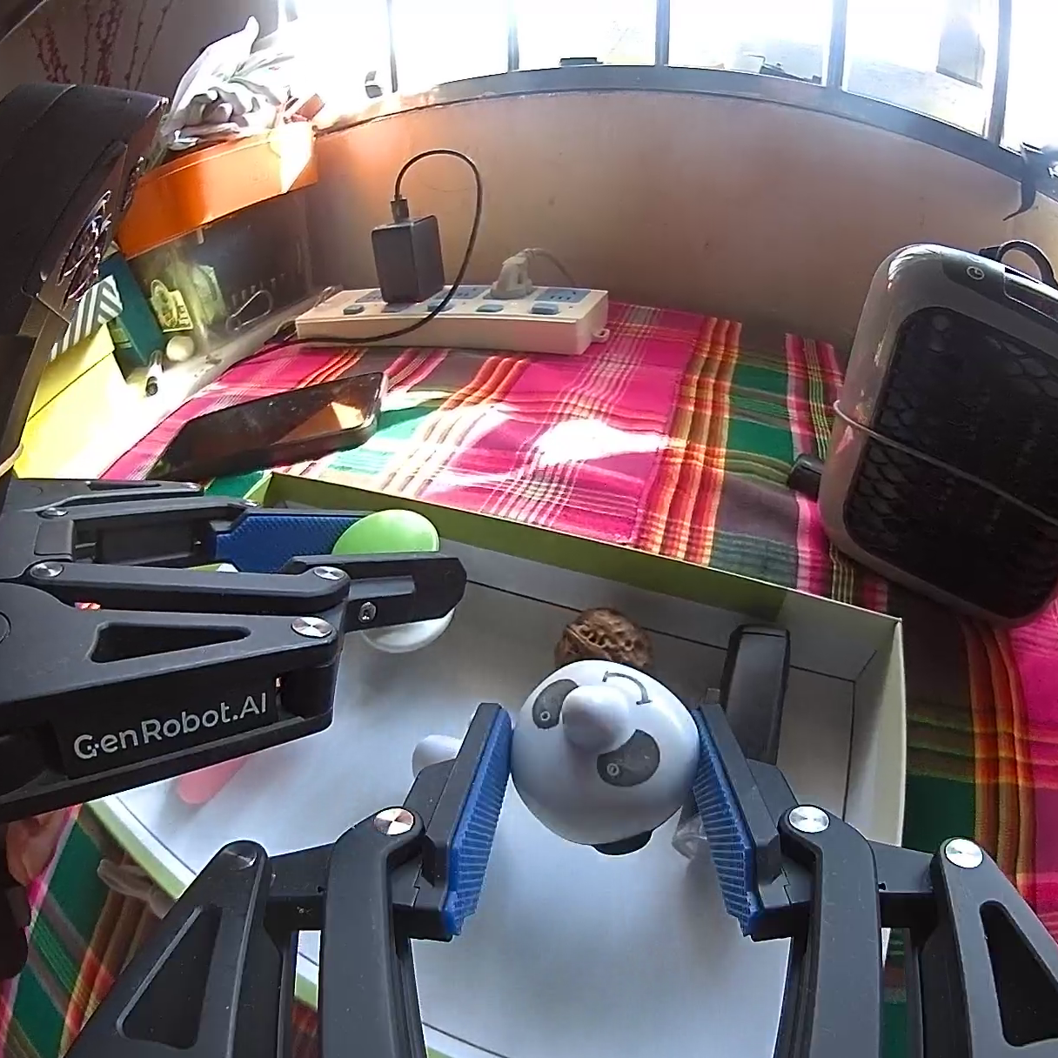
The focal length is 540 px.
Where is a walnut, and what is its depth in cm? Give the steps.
Position in the image: (603, 638)
Edge pixels: (561, 636), (649, 640)
Apparent span = sqrt((649 - 561)^2 + (640 - 636)^2) = 88 px
True span ≈ 2.5 cm
Depth = focal length * true span / apparent span = 540 * 2.5 / 88 = 15.3 cm
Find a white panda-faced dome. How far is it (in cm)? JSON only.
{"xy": [607, 758], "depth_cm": 10.2}
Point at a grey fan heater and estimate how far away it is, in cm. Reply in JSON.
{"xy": [985, 431], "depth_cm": 13.5}
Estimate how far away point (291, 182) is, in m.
0.36
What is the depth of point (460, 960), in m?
0.11
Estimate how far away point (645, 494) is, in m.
0.23
